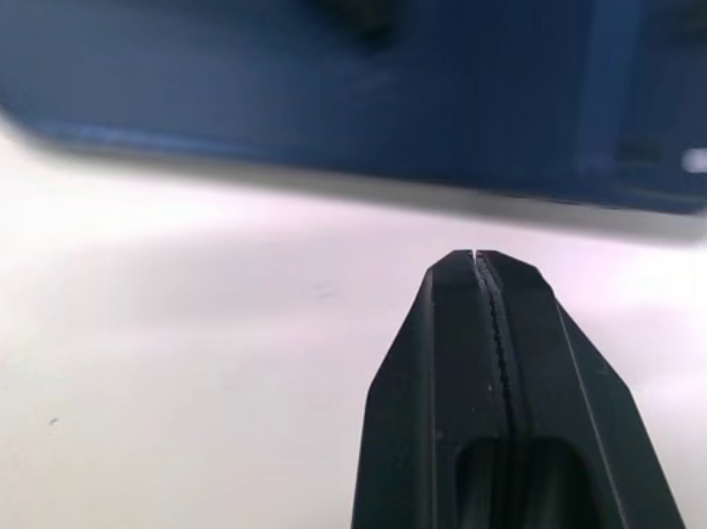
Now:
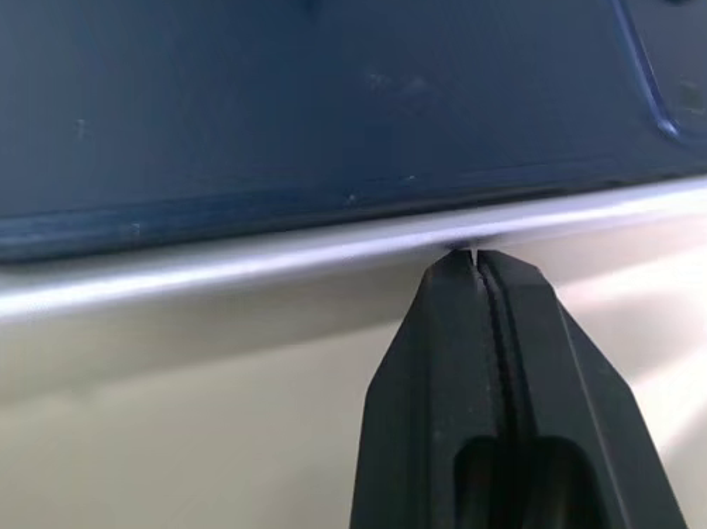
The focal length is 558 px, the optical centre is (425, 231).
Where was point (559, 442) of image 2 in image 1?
on the gripper
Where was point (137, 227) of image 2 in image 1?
moved
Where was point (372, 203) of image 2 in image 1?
moved
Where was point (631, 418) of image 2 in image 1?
on the gripper
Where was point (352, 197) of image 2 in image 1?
moved
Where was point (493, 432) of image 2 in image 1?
on the gripper
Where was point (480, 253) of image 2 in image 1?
on the gripper
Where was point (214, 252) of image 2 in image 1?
moved
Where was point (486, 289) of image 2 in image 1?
on the gripper
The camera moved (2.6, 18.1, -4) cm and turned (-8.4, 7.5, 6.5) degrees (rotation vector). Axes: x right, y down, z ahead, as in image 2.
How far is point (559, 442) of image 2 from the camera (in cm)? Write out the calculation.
In image 1: it moves with the camera, so can't triangulate
Depth ≈ 5.7 cm
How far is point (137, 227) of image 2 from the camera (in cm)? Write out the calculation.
In image 1: it moved, so can't triangulate
Depth ≈ 6.9 cm
